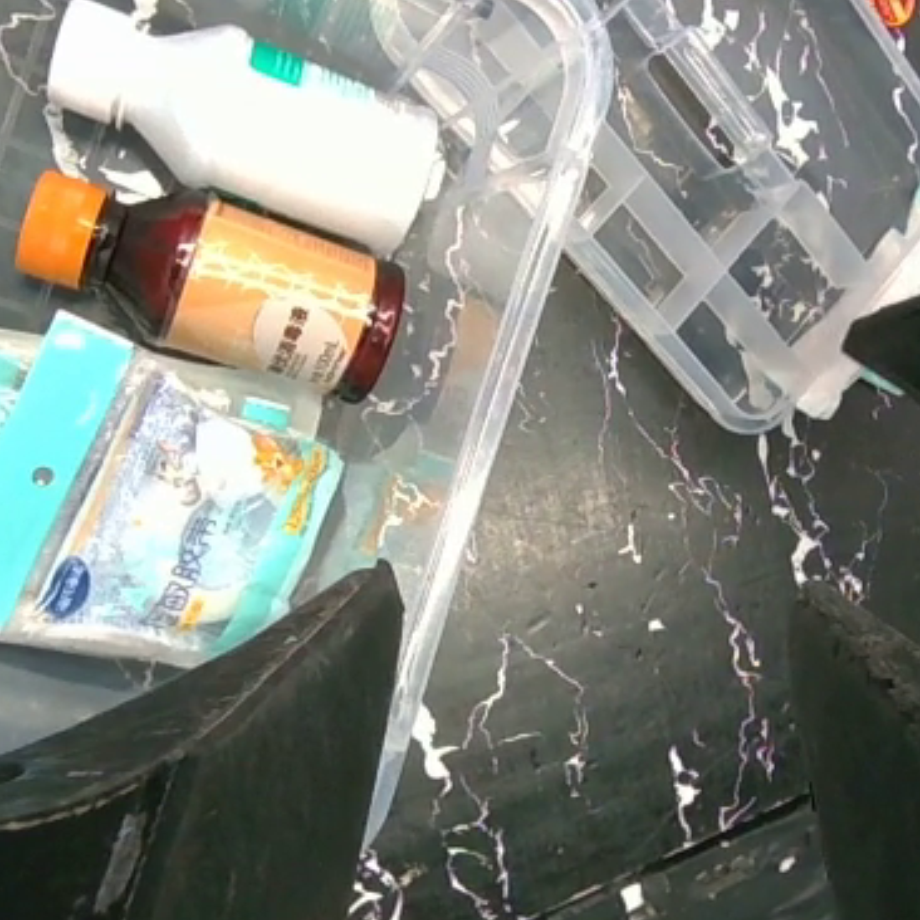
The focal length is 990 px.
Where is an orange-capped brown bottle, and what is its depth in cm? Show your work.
Pixel: (230, 285)
Edge pixels: (27, 221), (396, 335)
Span in the image = sqrt((396 - 27)^2 + (335 - 221)^2) = 386 px
Physical span ≈ 9.8 cm
Distance = focal length * physical span / span in the image = 990 * 9.8 / 386 = 25.1 cm
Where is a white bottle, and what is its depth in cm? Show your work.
Pixel: (247, 119)
Edge pixels: (213, 187), (273, 46)
Span in the image = sqrt((273 - 213)^2 + (187 - 46)^2) = 153 px
Physical span ≈ 4.2 cm
Distance = focal length * physical span / span in the image = 990 * 4.2 / 153 = 27.2 cm
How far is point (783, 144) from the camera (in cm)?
38.8
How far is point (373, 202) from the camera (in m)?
0.283
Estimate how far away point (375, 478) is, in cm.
31.2
